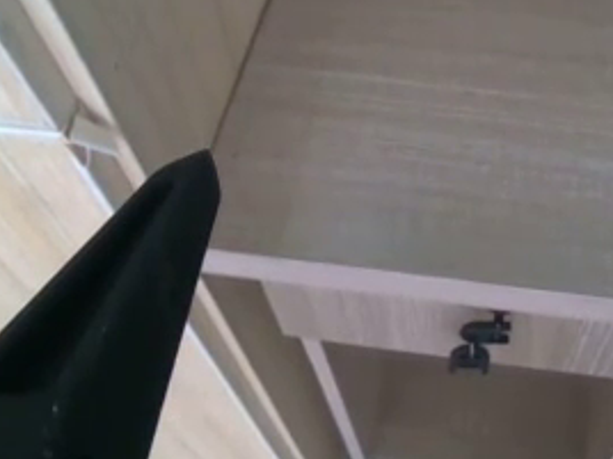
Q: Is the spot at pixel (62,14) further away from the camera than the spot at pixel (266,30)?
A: Nope
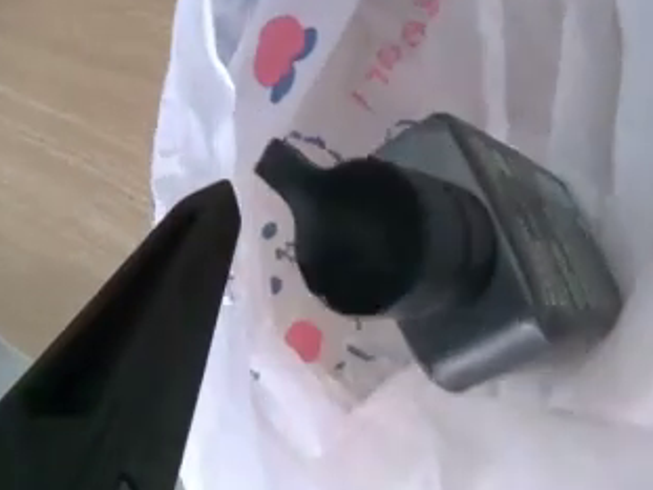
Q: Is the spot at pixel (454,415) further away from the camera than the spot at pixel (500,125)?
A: Nope
